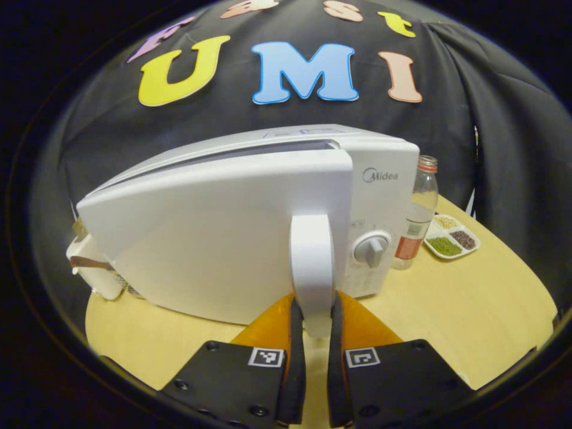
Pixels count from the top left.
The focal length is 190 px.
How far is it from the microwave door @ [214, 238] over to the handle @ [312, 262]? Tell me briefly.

It's about 6.9 centimetres.

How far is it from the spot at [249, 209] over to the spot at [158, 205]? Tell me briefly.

It's about 6.7 centimetres.

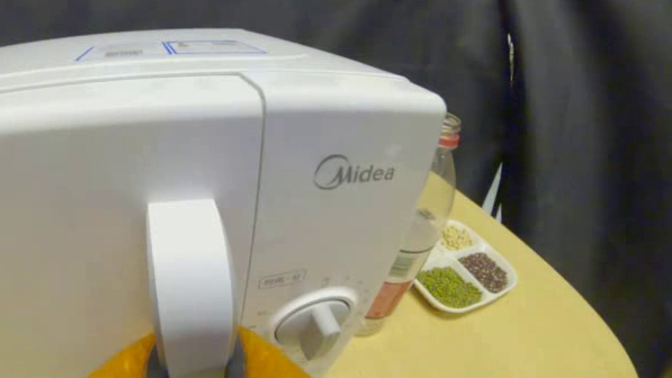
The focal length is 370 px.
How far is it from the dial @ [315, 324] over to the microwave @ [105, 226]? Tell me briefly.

It's about 10.2 centimetres.

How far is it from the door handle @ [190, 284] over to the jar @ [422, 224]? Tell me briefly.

It's about 19.7 centimetres.

